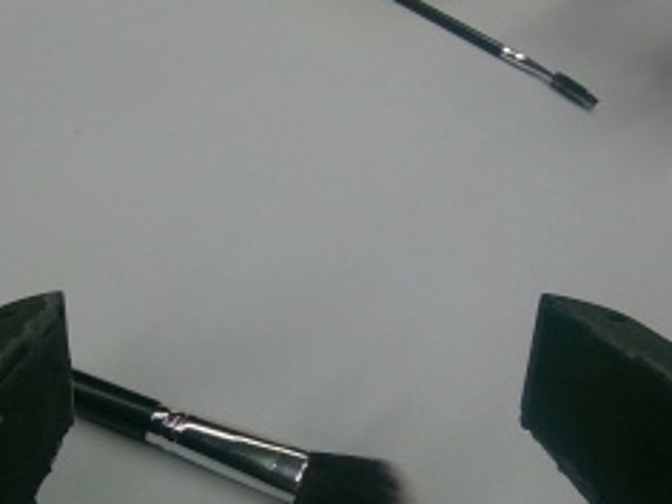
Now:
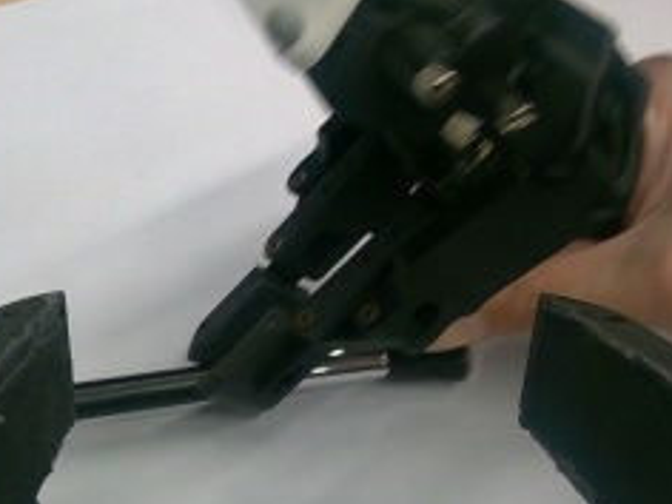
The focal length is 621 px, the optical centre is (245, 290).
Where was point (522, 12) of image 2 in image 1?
moved
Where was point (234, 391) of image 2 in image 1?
moved
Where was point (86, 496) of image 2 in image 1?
hidden
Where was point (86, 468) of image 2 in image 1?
hidden
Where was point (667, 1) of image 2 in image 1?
out of view
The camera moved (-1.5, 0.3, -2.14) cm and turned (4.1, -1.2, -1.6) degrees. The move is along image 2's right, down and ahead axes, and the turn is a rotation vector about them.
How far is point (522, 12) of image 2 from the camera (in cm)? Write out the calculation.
Same point in image 1: it moved, so can't triangulate
Estimated depth ≈ 11.7 cm
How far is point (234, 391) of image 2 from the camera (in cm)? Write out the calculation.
Same point in image 1: it moved, so can't triangulate
Estimated depth ≈ 18.7 cm
